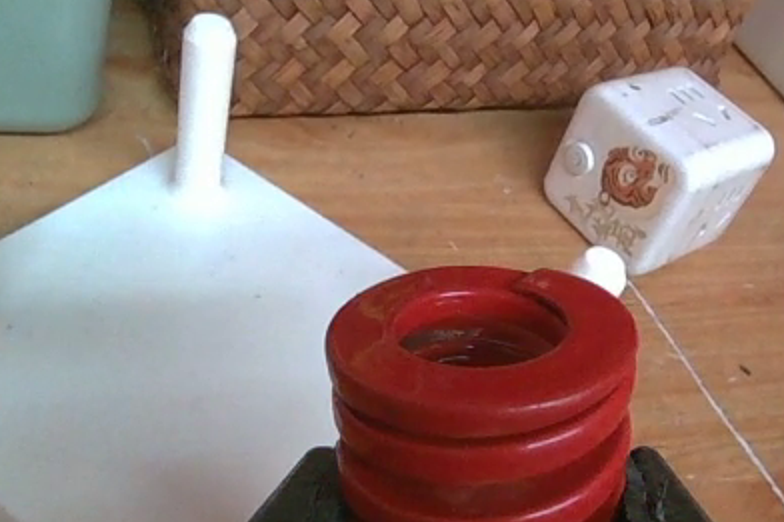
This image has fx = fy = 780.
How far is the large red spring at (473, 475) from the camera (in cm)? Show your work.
Real size ≈ 2.7 cm
Edge pixels: (341, 475), (623, 475)
Size in the image = 623 - 341 = 282 px
Distance from the camera = focal length * real size / size in the image = 780 * 2.7 / 282 = 7.5 cm
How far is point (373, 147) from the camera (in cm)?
31.0
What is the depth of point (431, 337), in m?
0.084
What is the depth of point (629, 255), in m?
0.289
